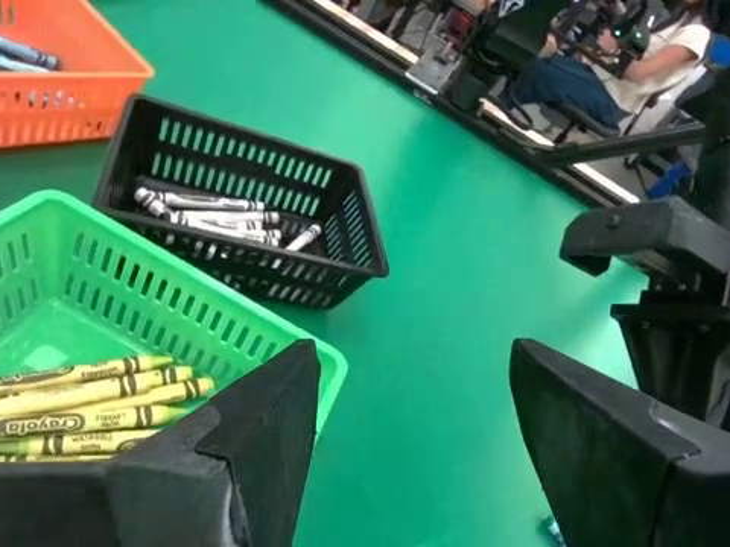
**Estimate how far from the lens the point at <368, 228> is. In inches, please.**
12.5 inches

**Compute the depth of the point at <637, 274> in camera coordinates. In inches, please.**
24.9 inches

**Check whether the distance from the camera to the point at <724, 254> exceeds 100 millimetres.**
yes

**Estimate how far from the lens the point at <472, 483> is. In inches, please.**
11.0 inches

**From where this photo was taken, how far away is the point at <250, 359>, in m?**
0.235 metres

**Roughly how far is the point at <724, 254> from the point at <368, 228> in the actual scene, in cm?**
19.1 centimetres

